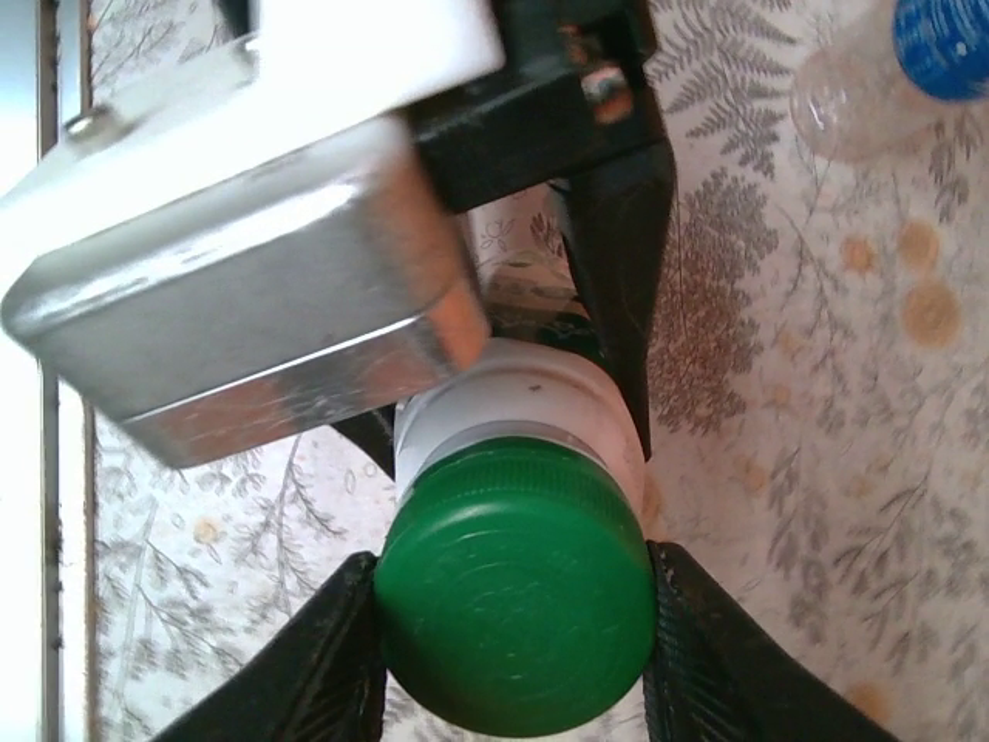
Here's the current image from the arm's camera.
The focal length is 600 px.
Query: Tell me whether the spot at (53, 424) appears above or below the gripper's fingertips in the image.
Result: Above.
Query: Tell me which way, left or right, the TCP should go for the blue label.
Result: Right.
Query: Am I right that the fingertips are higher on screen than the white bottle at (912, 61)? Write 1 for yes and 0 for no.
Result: 0.
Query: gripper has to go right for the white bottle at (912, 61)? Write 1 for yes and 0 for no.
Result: 1
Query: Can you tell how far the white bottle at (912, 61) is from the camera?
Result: Around 10.0 inches.
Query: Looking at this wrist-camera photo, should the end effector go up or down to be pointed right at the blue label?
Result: Up.
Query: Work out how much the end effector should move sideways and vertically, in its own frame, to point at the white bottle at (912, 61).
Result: Right 6.9 inches; up 3.0 inches.
